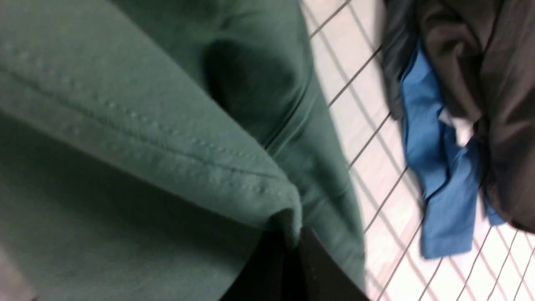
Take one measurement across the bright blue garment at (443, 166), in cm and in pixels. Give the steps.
True span ≈ 19.0 cm
Edge pixels: (423, 50), (459, 253)
Span in the image = √((459 - 423)² + (253 - 50)²) = 206 px
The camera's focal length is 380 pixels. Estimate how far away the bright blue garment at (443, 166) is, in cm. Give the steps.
Depth = focal length × true span / span in the image = 380 × 19.0 / 206 = 35.0 cm
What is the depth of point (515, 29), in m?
0.276
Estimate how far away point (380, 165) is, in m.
0.307
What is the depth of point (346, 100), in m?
0.288
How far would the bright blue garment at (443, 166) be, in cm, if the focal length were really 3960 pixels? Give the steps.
Depth = focal length × true span / span in the image = 3960 × 19.0 / 206 = 365.2 cm
